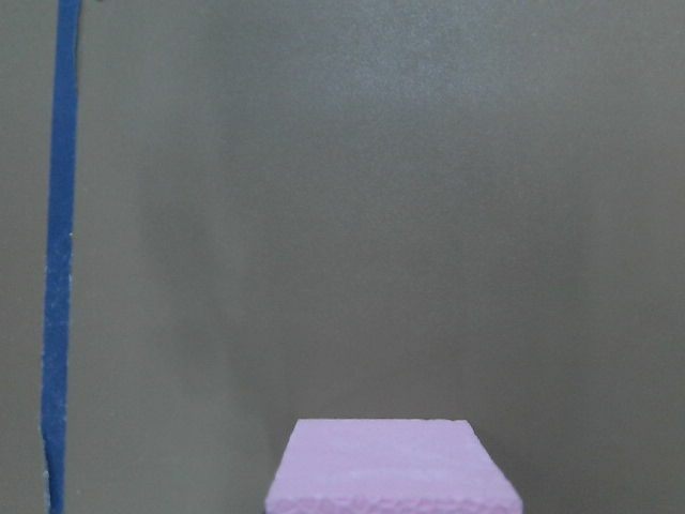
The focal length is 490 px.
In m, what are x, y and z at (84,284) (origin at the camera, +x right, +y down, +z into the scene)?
(-0.099, 0.011, 0.188)

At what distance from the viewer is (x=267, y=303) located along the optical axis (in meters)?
0.18

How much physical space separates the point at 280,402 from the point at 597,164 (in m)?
0.14

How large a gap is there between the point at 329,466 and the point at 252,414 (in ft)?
0.19

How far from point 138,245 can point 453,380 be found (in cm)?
12.8

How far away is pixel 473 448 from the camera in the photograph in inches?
5.86

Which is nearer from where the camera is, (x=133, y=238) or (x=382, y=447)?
(x=382, y=447)

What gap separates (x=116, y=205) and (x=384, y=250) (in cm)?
10.4

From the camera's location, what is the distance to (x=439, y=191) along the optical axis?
182 millimetres

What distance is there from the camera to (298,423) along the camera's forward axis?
177 millimetres

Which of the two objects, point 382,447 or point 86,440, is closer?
point 382,447

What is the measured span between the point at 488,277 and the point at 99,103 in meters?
0.16

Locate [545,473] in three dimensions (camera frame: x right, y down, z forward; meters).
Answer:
(0.073, 0.079, 0.178)

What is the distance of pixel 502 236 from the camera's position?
0.593ft

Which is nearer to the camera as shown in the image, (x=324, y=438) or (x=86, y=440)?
(x=324, y=438)

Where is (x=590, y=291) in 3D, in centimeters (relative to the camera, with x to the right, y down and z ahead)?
(9.0, 1.3, 17.9)

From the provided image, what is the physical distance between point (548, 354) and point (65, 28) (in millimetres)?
221

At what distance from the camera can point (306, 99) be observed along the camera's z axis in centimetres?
18.6

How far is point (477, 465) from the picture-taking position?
13.4 centimetres

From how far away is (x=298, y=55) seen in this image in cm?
18.6

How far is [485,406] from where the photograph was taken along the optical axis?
0.18m
